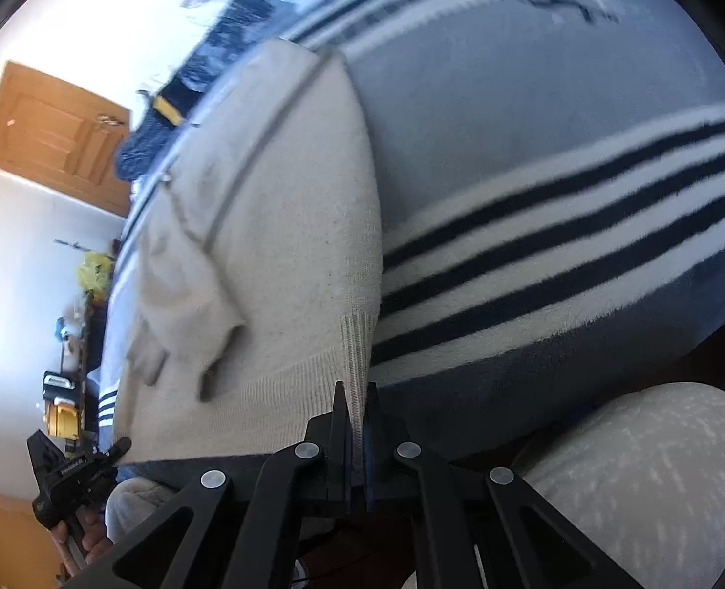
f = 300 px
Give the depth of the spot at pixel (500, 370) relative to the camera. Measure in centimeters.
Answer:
That's 11.4 centimeters.
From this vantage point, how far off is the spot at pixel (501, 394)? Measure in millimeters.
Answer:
Close to 114 millimeters.
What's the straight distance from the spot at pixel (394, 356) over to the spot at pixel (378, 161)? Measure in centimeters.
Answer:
My estimate is 11.7 centimeters.
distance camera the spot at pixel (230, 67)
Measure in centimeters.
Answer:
That's 62.7 centimeters.
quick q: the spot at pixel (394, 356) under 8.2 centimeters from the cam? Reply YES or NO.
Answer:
NO
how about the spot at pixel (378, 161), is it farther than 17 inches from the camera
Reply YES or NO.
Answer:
NO
